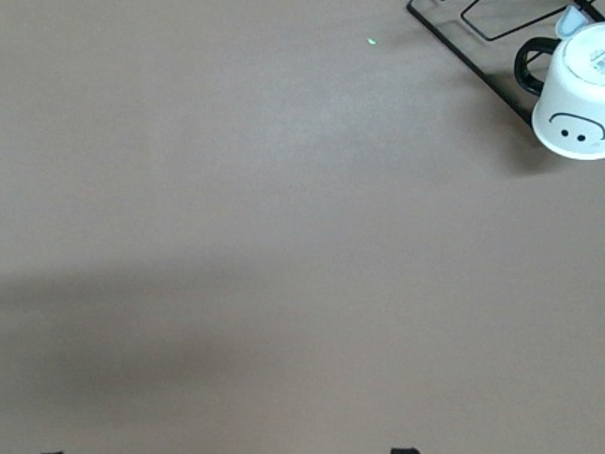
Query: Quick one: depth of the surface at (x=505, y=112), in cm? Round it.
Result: About 63 centimetres.
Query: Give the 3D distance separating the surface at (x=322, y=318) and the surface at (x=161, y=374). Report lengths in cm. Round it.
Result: Approximately 20 centimetres.
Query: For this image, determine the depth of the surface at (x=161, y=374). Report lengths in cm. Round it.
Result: 63 centimetres from the camera.
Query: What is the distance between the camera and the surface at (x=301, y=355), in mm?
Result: Roughly 640 millimetres from the viewpoint.
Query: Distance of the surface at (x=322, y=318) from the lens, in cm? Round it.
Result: Roughly 64 centimetres.
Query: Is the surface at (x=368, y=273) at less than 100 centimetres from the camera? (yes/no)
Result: yes
